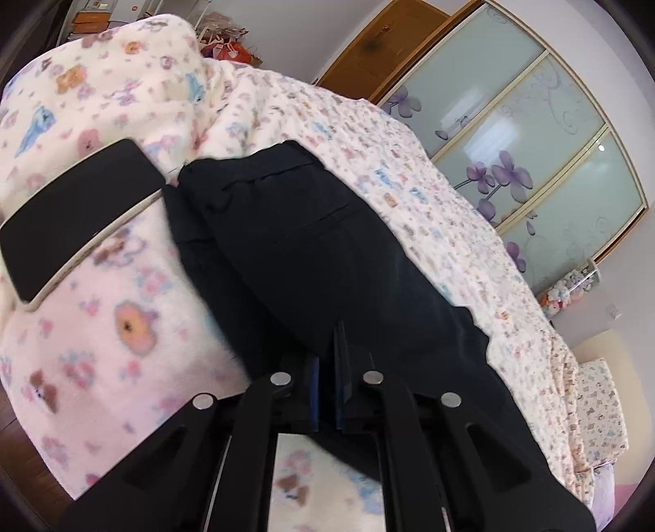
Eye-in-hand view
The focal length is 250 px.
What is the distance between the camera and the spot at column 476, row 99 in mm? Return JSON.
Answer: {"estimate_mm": 1481}
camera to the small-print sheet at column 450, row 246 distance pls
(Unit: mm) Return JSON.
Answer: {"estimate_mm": 515}
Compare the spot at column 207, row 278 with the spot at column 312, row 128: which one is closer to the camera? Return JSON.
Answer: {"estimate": "spot at column 207, row 278"}
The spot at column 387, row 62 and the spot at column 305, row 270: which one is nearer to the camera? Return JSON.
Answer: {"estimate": "spot at column 305, row 270"}
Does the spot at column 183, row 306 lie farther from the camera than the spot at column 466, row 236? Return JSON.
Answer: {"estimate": false}
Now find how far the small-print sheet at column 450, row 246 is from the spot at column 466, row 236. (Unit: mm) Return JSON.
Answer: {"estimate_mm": 354}
